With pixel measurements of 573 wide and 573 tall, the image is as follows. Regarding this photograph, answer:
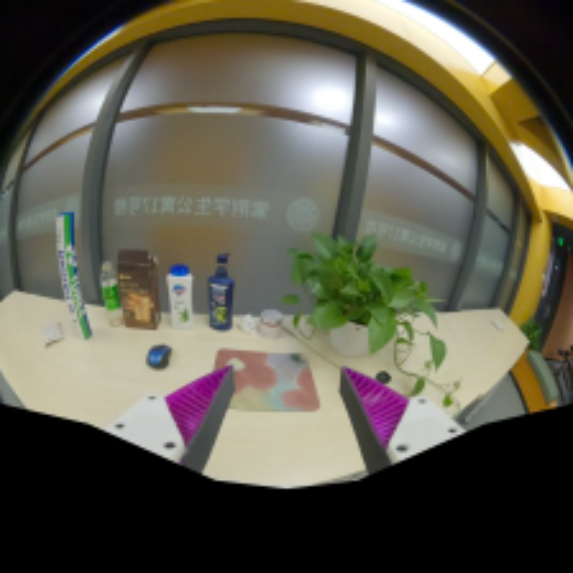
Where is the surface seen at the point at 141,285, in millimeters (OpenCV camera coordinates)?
(-416, -2, 546)

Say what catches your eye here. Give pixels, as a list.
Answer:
- table (78, 346)

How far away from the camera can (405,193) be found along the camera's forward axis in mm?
834

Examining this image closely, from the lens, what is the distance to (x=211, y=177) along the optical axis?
66.7 cm

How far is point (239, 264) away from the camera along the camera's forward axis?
0.819 meters

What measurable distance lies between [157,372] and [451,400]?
31.56 inches

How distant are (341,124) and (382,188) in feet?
1.031

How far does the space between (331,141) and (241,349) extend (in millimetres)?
776

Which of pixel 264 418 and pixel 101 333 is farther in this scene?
pixel 101 333

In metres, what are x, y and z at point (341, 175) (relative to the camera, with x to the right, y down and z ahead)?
(0.206, -0.418, 0.756)

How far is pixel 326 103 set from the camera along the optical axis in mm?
620

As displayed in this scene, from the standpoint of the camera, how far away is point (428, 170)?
806 millimetres

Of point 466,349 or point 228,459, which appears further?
point 466,349

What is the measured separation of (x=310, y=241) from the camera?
33.22 inches

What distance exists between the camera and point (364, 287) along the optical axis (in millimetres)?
514

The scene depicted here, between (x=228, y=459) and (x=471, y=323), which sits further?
(x=471, y=323)

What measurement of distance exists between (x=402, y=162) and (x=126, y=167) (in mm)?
1114

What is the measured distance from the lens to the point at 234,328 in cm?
70.8
